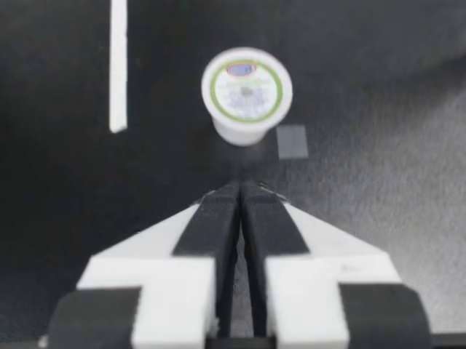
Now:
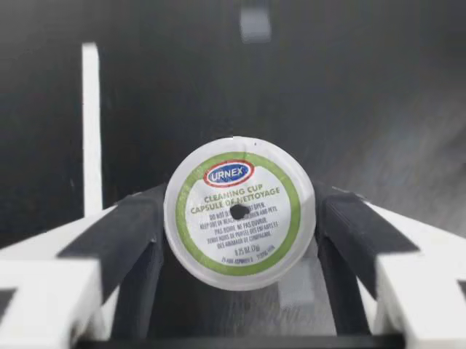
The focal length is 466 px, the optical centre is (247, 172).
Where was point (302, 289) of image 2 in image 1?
[297, 147]
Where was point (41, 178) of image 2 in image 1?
[74, 36]
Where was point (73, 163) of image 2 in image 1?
[102, 26]
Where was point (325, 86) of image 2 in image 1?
out of view
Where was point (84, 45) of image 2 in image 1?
out of view
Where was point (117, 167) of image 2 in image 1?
[141, 33]
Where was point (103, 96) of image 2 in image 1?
out of view
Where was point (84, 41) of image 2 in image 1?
out of view
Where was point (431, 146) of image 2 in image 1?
[418, 40]
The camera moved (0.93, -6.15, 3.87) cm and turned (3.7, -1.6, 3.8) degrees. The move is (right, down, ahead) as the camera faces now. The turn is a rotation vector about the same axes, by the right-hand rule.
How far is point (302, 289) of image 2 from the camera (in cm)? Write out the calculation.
Same point in image 1: (297, 147)
Lens distortion: small
With the camera's turn undone = (297, 147) rotated by (-3.7, 1.6, -3.8) degrees = (309, 173)
Parallax in y = 173 - 289 = -116 px
Pixels from centre = 173 - 172 = 1 px
Depth = (focal length * move down - pixels from centre * move ahead) / parallax = (466 * (-6.15) - 1 * 3.87) / (-116) = (-2865.9 - 3.87) / (-116) = -2869.77 / (-116) = 24.7 cm
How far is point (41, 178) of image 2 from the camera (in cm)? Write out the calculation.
Same point in image 1: (74, 36)
Lens distortion: small
With the camera's turn undone = (74, 36) rotated by (-3.7, 1.6, -3.8) degrees = (84, 80)
Parallax in y = 80 - 178 = -98 px
Pixels from centre = 80 - 172 = -92 px
Depth = (focal length * move down - pixels from centre * move ahead) / parallax = (466 * (-6.15) - (-92) * 3.87) / (-98) = (-2865.9 - (-356.04)) / (-98) = -2509.86 / (-98) = 25.6 cm
